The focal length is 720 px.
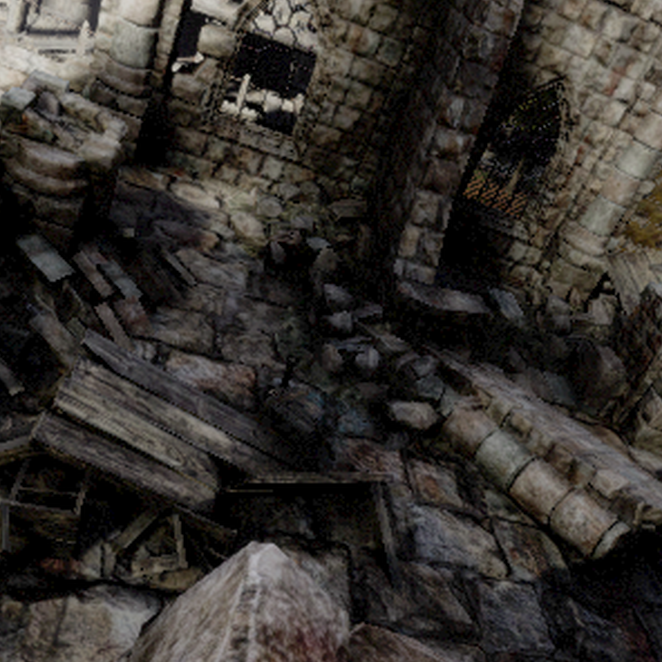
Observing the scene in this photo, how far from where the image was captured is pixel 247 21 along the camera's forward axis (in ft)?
43.9

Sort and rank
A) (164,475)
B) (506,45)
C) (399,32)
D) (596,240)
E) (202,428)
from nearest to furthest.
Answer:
(164,475) < (202,428) < (506,45) < (399,32) < (596,240)

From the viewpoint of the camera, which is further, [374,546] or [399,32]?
[399,32]

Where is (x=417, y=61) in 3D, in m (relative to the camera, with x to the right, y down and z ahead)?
(1.61, -5.00, 13.56)

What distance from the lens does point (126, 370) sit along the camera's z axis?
7.10 metres

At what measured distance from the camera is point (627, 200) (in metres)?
15.0

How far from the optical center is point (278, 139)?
14.6 metres

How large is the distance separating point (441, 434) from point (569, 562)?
2.28 m

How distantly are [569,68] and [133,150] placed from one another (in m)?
8.49

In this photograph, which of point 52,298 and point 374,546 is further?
point 52,298

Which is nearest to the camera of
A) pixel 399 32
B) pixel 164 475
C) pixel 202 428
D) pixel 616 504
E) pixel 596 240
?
pixel 164 475

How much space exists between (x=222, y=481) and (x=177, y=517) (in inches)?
50.8

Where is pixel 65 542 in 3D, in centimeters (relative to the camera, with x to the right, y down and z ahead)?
(-224, 179, 598)

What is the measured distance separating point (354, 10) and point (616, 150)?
5988 millimetres

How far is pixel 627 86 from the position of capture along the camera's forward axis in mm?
14284

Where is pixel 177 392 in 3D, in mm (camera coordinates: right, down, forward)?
(-1595, 655, 7441)

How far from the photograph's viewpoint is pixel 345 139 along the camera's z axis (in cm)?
1447

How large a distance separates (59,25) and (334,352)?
15049 millimetres

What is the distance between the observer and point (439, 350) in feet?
34.8

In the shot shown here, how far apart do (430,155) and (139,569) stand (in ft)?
25.7

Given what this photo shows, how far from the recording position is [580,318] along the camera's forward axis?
13947mm

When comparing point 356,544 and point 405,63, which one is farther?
point 405,63

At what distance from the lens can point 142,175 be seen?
44.3ft
